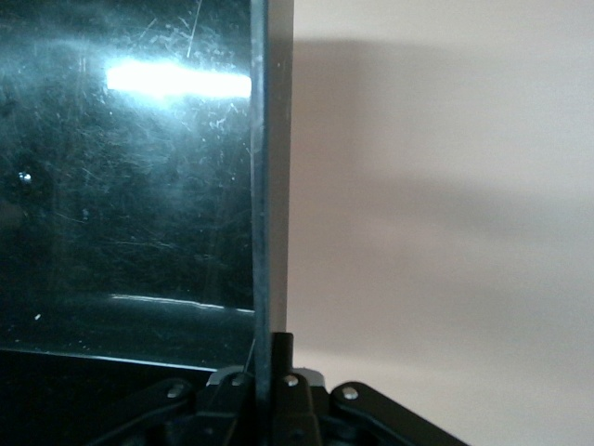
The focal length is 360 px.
Operator: What's the distance to the spot at x=168, y=19 from the camera position? I need it in cm.
Robot: about 16.6 cm
Operator: How far away does the spot at x=50, y=285 sit from the point where this was shot? I need it in cm.
Robot: about 21.0 cm
Operator: Has the spot at x=49, y=335 got more than 9 cm of space between it and the camera? Write 1 for yes and 0 for no.
Robot: 1
